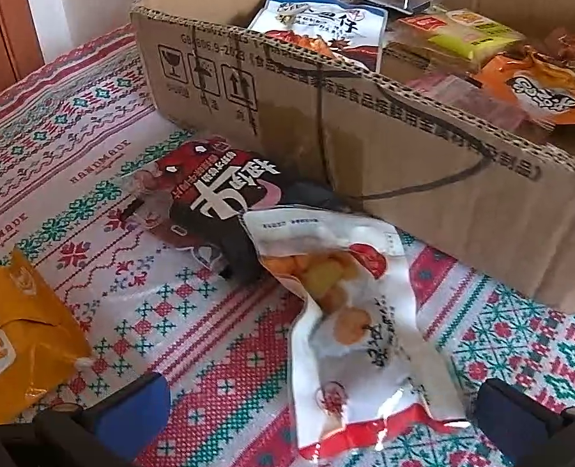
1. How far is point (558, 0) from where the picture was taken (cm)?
28.0 cm.
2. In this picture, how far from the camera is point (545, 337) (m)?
0.159 m.
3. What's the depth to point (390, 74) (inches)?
9.8 in.
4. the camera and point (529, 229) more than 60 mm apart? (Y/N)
Y.
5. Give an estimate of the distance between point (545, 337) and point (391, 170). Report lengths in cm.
8.7 cm.
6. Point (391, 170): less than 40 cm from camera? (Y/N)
Y.
